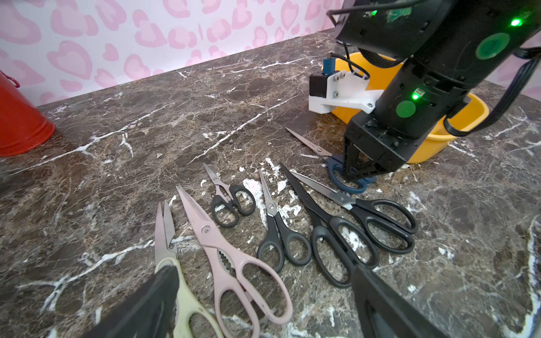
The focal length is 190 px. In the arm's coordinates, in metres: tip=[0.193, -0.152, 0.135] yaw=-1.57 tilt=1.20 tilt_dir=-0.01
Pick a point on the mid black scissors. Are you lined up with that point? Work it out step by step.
Mid black scissors: at (288, 235)
Spot straight below the gripper: (261, 309)
Offset right in the image ≈ 0.031 m
Offset up in the image ≈ 0.070 m
Image right, in the arm's axes = (cos(yaw), sin(yaw)) = (cos(-1.57), sin(-1.57)) = (0.001, -1.000)
Image up, in the arm's axes = (-sin(yaw), cos(yaw)) = (1.000, 0.001)
Move = offset right × image right + offset up × image up = 0.031 × (0.001, -1.000) + 0.070 × (1.000, 0.001) = (0.070, -0.031) m
Target = tip + move = (0.193, -0.152) + (0.070, -0.031) = (0.263, -0.183) m
Distance to move = √(0.070² + (-0.031)²) = 0.077 m
Lined up (within 0.02 m)? 0.077 ≥ 0.02, so no
